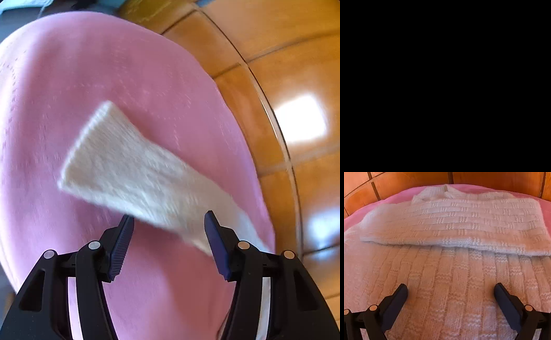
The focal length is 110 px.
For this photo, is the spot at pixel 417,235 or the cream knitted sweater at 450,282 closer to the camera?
The cream knitted sweater at 450,282
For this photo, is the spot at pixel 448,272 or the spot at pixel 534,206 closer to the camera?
The spot at pixel 448,272
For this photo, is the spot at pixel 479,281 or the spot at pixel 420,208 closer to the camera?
The spot at pixel 479,281
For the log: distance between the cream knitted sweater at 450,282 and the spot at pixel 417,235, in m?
About 0.086 meters
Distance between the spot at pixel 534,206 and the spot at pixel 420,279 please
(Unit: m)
About 0.236 meters
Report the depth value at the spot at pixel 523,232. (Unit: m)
About 0.142 meters
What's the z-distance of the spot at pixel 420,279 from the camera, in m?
About 0.130 meters
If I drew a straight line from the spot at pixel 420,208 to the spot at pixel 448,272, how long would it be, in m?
About 0.145 meters
